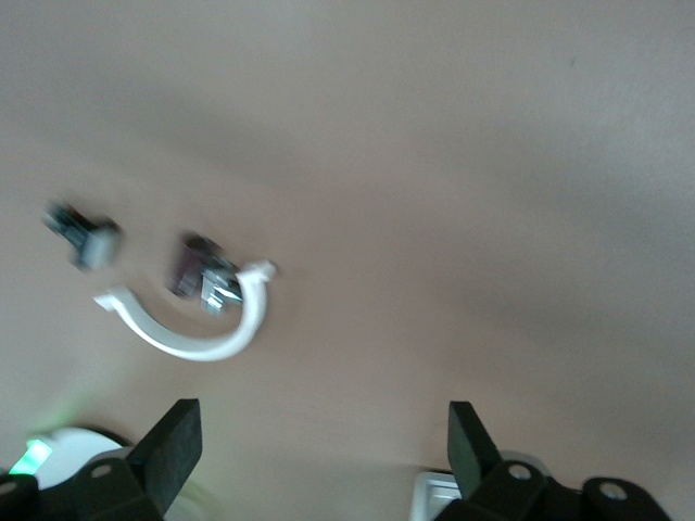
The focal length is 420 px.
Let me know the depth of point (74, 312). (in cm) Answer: 48.2 cm.
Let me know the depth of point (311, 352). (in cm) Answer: 46.1 cm.
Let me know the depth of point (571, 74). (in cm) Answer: 30.9 cm.
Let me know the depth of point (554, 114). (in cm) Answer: 32.3 cm.
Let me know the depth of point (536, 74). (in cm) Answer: 31.2 cm.
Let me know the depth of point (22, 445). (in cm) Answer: 60.8 cm.
